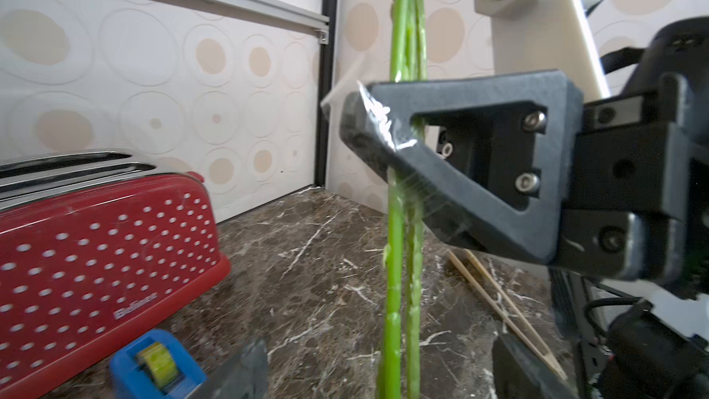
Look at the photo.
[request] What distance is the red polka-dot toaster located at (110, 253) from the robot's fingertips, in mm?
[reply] 364 millimeters
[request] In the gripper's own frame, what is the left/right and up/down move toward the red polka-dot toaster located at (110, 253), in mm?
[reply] left 301 millimeters, down 99 millimeters
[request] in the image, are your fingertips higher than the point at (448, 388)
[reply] yes
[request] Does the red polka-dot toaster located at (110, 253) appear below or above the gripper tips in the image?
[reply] above
